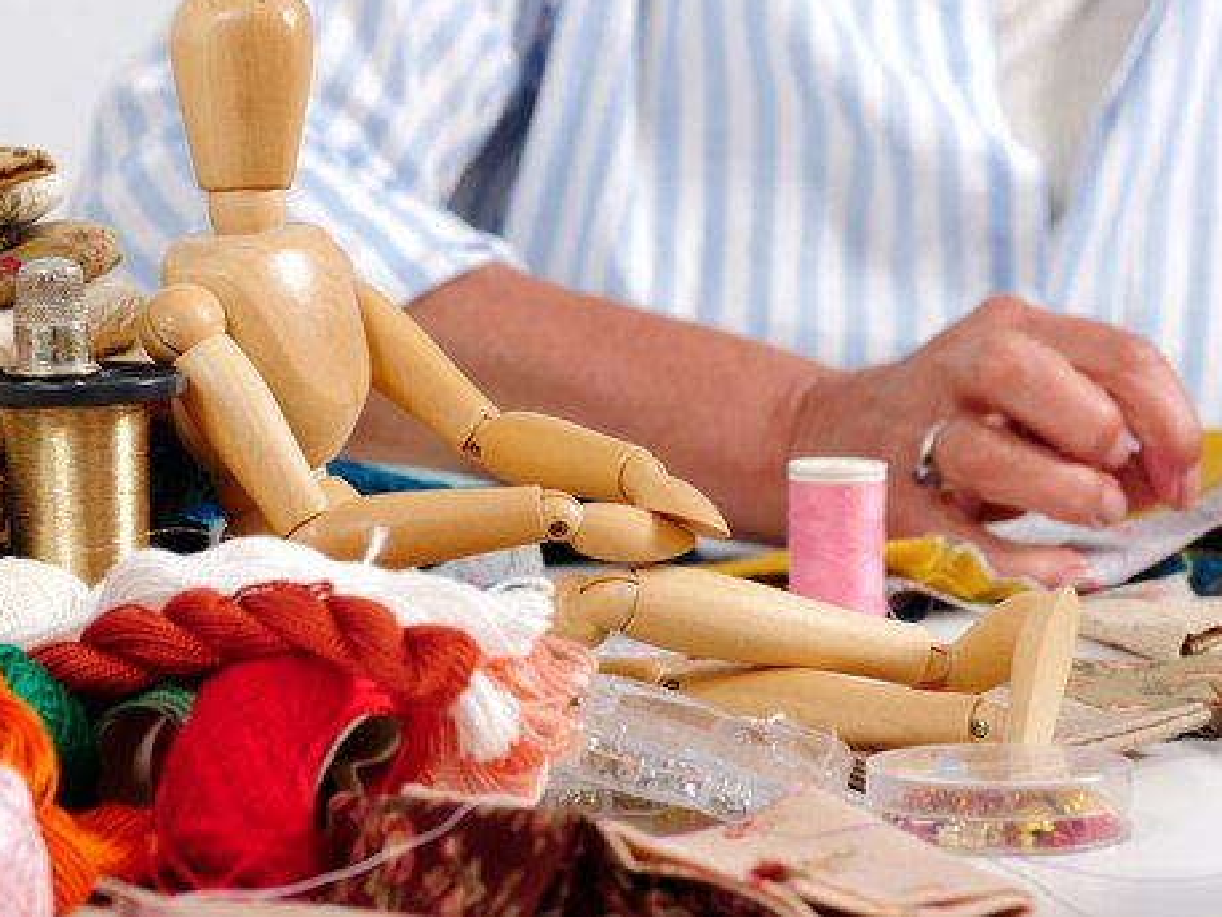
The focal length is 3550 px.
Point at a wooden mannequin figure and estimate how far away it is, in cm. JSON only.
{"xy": [351, 343], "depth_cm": 90.2}
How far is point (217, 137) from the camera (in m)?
0.883
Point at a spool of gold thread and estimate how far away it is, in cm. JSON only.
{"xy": [70, 429], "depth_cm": 85.3}
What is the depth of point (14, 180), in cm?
95.7
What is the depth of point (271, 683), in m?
0.724
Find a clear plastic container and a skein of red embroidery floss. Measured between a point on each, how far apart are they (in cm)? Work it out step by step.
Clear plastic container: pixel (1004, 795), depth ≈ 77.6 cm
Skein of red embroidery floss: pixel (268, 771), depth ≈ 71.4 cm
Difference across the image ≈ 15.6 cm
Depth difference = 77.6 - 71.4 = 6.2 cm
Straight-line distance = √(difference across the image² + depth difference²) = √(15.6² + 6.2²) = 16.8 cm
